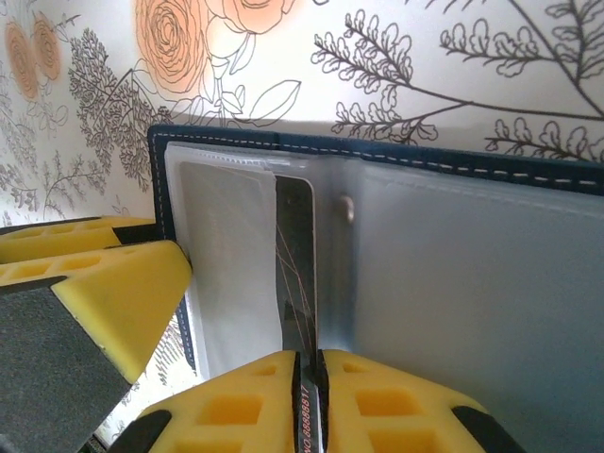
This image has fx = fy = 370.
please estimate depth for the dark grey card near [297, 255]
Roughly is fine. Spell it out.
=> nine centimetres
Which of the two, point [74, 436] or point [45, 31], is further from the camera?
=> point [45, 31]
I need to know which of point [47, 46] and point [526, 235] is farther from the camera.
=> point [47, 46]
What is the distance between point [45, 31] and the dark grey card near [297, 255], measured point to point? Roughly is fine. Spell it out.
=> eighteen centimetres
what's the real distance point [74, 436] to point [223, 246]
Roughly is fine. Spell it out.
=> seven centimetres
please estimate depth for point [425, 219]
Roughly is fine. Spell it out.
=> seven centimetres
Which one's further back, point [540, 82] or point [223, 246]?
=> point [223, 246]
